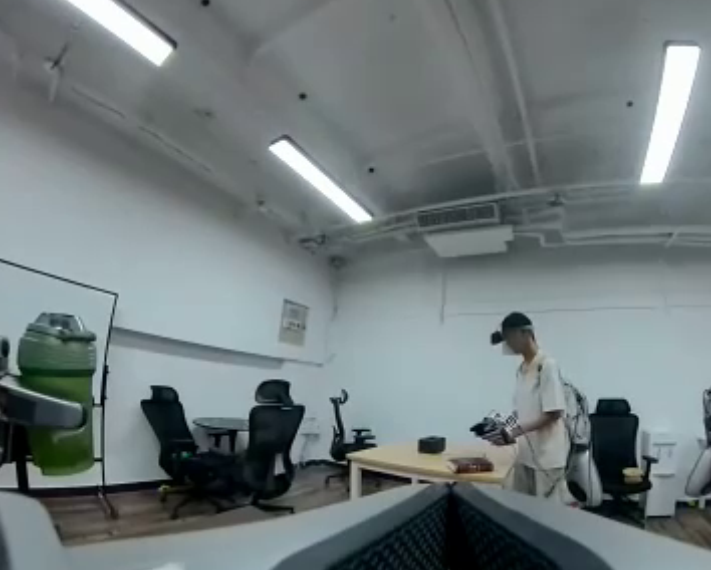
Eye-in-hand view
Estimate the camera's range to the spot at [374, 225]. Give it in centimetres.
396.8

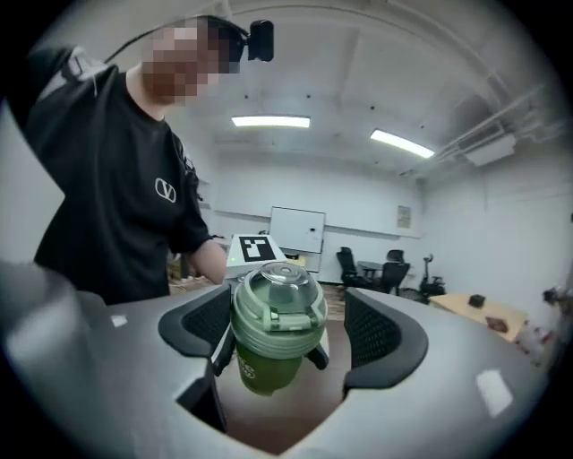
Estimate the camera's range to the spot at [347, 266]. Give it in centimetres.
282.9

